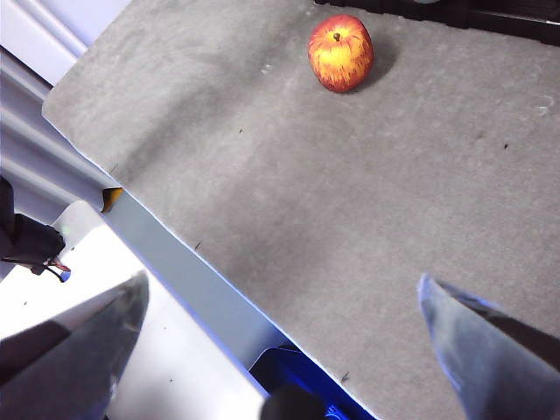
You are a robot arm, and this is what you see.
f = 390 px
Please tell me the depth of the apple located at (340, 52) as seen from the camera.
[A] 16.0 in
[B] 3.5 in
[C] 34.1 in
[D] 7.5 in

[A] 16.0 in

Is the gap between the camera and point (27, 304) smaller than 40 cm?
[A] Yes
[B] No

[B] No

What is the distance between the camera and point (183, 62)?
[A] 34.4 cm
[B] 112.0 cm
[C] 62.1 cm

[C] 62.1 cm

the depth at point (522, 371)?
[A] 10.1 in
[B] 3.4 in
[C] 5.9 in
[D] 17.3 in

[B] 3.4 in

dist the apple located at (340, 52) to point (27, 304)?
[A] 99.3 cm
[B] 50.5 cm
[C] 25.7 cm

[B] 50.5 cm

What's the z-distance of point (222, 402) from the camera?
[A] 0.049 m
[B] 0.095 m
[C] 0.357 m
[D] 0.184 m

[C] 0.357 m

